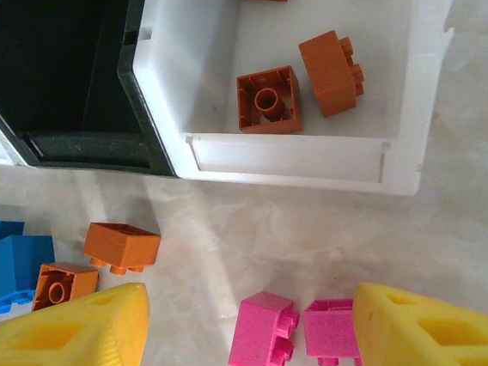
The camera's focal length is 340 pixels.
Q: With pixel x growing to the right, is the gripper's x-coordinate smaller or larger than the orange lego at column 122, row 246's in the camera image?
A: larger
Q: If a robot correctly reported which side of the pink lego at column 261, row 351 the blue brick at column 11, row 261 is on, what did it report, left or right?
A: left
Q: If the orange lego at column 122, row 246 stays put and the pink lego at column 261, row 351 is nudged sideways toward it, is the pink lego at column 261, row 351 nudged left or right?
A: left
Q: The blue brick at column 11, row 261 should sit in the middle of the final image. Trimming is not allowed, only adding canvas: which side, left or right?
A: left
